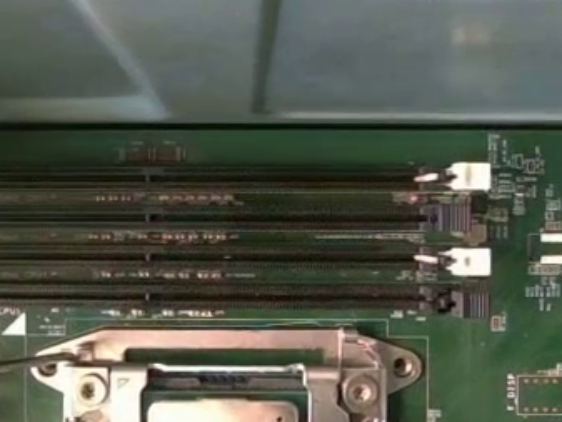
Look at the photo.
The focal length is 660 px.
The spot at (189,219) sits 173 mm from the camera.
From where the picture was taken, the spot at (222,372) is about 172 mm away.
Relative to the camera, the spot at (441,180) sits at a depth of 168 mm.
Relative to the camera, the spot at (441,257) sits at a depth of 164 mm.
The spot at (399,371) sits 178 mm from the camera.
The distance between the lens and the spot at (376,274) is 175 mm.
